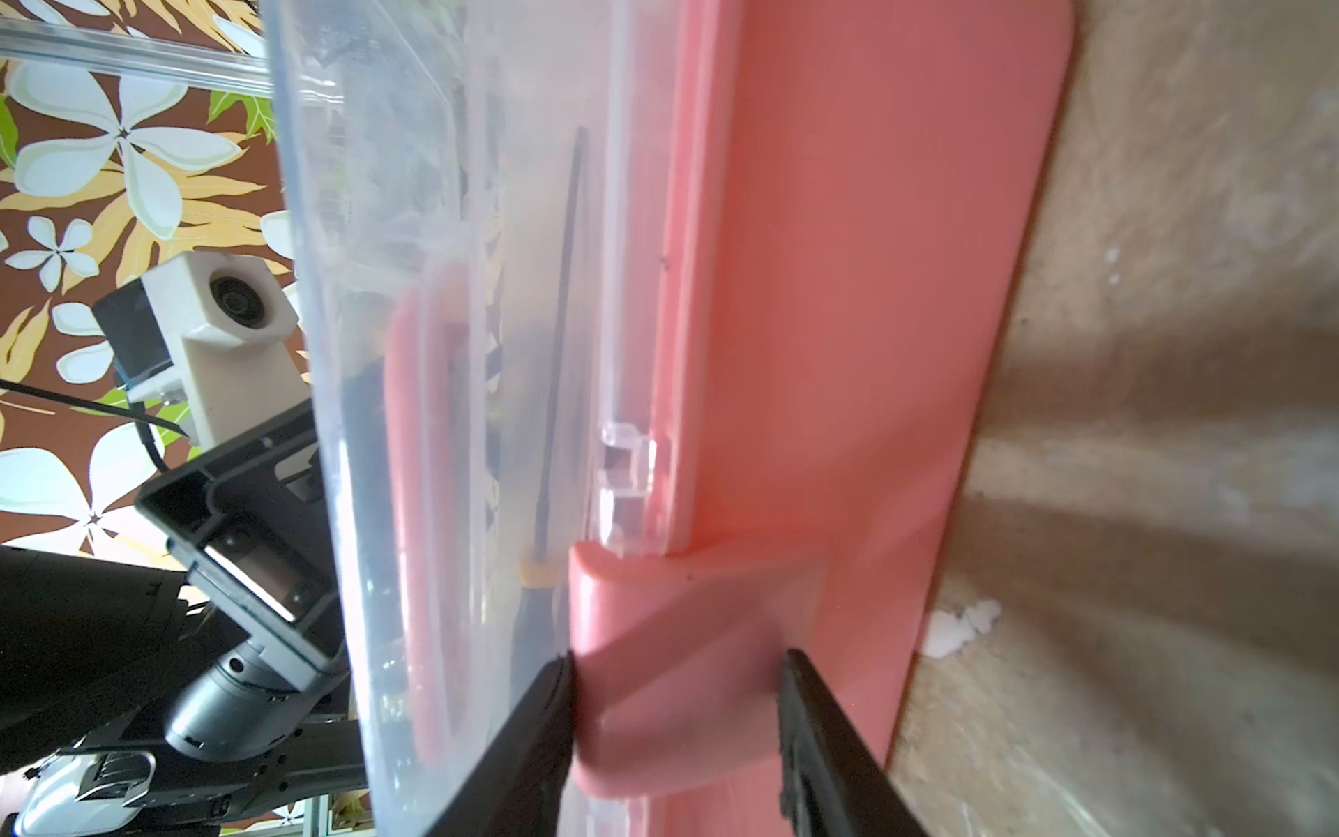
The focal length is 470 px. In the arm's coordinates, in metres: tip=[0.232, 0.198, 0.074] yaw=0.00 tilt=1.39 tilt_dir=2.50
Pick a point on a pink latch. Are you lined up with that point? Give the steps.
Pink latch: at (689, 623)
Spot straight below the gripper: (866, 669)
Offset right in the image ≈ 0.015 m, after correcting for the viewing angle (in raw pixels, the point is left of the landing spot)
Offset up in the image ≈ 0.015 m
Image right, in the arm's axes = (cos(yaw), sin(yaw)) = (cos(0.00), sin(0.00)) = (1.000, 0.000)
Image up, in the arm's axes = (-sin(yaw), cos(yaw)) = (0.000, 1.000)
Move = offset right × image right + offset up × image up = 0.015 × (1.000, 0.000) + 0.015 × (0.000, 1.000) = (0.015, 0.015) m
New position = tip + move = (0.232, 0.198) + (0.015, 0.015) = (0.247, 0.213) m
Distance to move = √(0.015² + 0.015²) = 0.021 m
Lined up (within 0.02 m)? 0.021 ≥ 0.02, so no
